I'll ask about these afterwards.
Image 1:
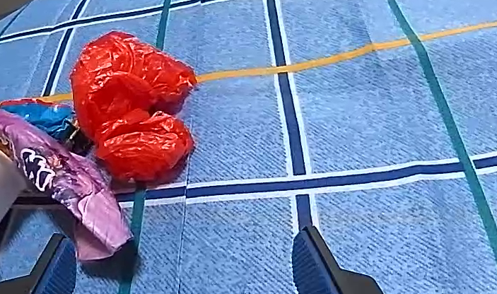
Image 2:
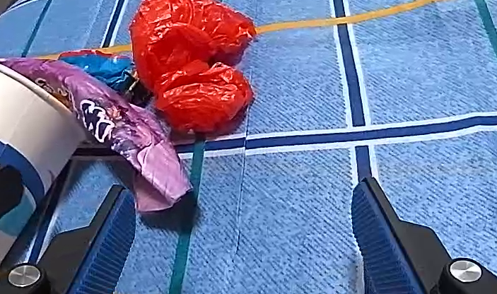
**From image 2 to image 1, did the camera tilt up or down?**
up

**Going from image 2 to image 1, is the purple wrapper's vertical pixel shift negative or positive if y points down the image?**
positive

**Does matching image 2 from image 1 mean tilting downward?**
yes

